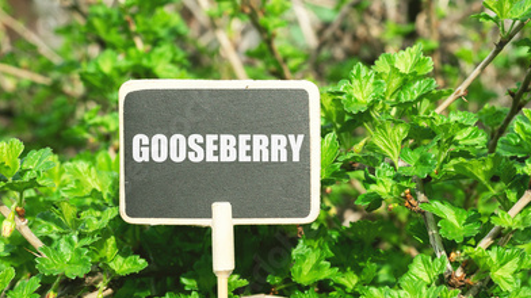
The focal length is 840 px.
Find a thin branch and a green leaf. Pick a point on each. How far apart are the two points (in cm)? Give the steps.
Thin branch: pixel (432, 228), depth ≈ 44.5 cm
Green leaf: pixel (504, 264), depth ≈ 42.0 cm
Gap across the image ≈ 3.7 cm
Depth gap = 44.5 - 42.0 = 2.5 cm
Straight-line distance = √(gap across the image² + depth gap²) = √(3.7² + 2.5²) = 4.5 cm
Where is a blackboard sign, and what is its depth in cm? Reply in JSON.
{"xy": [218, 151], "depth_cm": 43.8}
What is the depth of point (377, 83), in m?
0.43
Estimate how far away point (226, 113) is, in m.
0.44
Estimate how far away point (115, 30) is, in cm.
64.8
